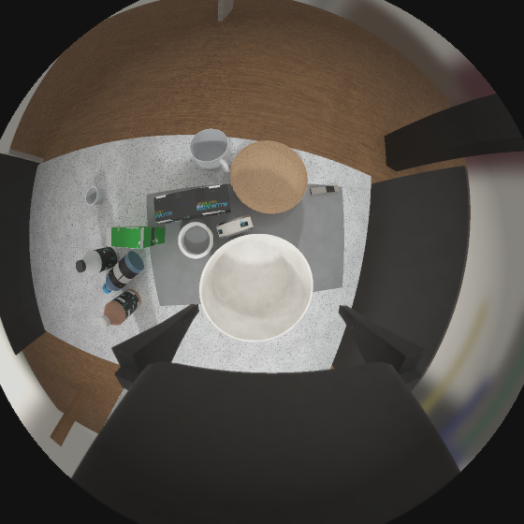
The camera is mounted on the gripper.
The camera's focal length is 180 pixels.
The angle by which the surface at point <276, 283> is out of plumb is 90°.
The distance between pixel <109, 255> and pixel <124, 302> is 13.7 centimeters.
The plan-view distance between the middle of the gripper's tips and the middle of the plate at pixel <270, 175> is 21.1 centimeters.
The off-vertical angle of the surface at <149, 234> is 0°.
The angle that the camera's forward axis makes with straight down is 14°.
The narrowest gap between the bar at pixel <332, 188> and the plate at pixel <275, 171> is 2.4 centimeters.
